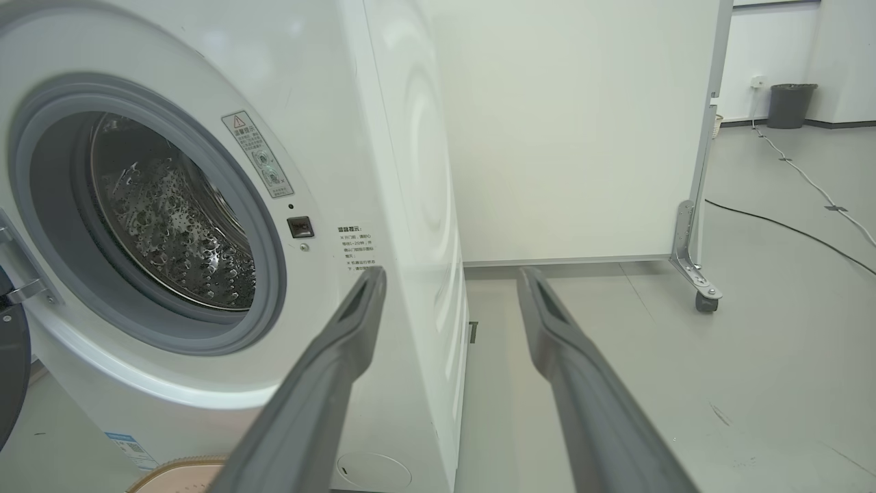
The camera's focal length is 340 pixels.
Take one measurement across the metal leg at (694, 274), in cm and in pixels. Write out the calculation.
Physical size: about 26.3 cm
Edges: (677, 217), (706, 311)
Size in pixels = sqrt((706 - 677)^2 + (311 - 217)^2) = 98 px
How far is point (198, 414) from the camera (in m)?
0.49
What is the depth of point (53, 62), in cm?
29.1
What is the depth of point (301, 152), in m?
0.28
